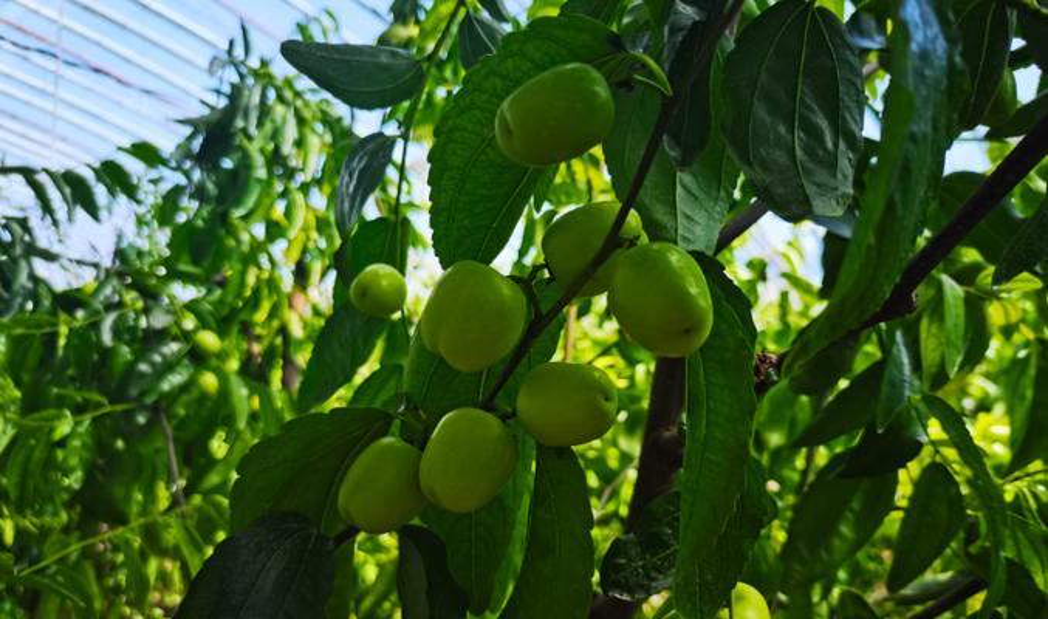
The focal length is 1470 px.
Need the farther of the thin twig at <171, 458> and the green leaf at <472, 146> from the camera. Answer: the thin twig
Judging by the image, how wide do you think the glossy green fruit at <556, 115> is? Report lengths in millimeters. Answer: roughly 26 mm
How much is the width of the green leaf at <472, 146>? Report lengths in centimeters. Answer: About 4.0 cm, judging by the image.
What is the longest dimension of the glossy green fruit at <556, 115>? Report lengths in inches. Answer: About 1.4 in, I think.
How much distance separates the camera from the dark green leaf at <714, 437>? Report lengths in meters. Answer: 0.427 m or so.
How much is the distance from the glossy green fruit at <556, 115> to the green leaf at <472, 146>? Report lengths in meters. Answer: About 0.061 m apart.
